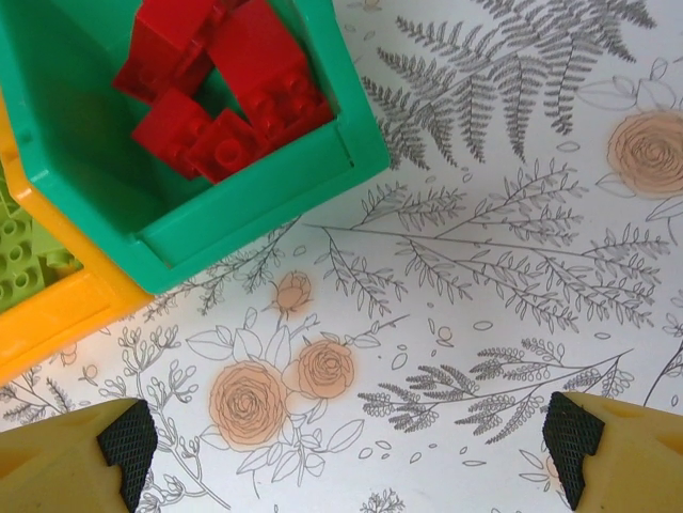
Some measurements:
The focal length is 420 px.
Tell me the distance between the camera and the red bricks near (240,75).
16.4 cm.

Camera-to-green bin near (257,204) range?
17.2 cm.

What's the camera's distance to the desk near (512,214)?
18.7 cm.

